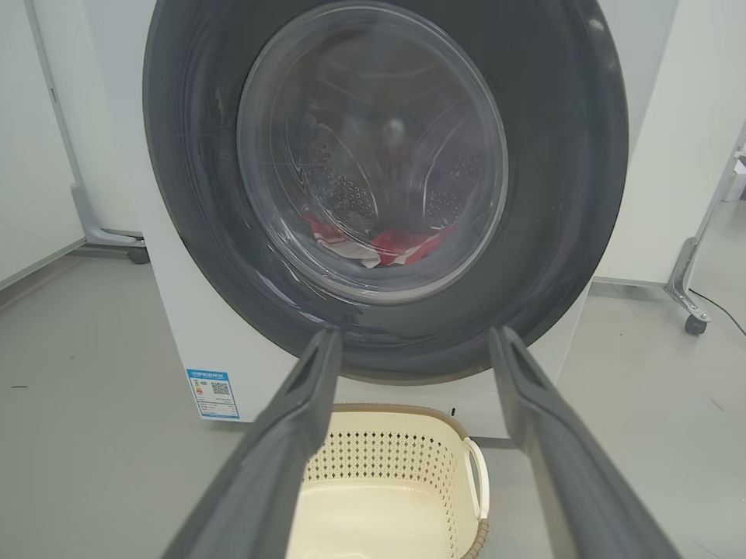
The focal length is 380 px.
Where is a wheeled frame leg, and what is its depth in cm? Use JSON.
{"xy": [697, 321], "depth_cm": 97.2}
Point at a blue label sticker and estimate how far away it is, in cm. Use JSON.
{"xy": [210, 383], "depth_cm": 55.8}
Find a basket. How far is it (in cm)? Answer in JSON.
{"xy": [393, 503], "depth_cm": 51.4}
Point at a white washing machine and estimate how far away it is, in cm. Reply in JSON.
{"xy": [372, 142], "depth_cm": 45.6}
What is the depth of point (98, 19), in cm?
35.0
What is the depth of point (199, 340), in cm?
52.3
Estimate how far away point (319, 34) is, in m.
0.370
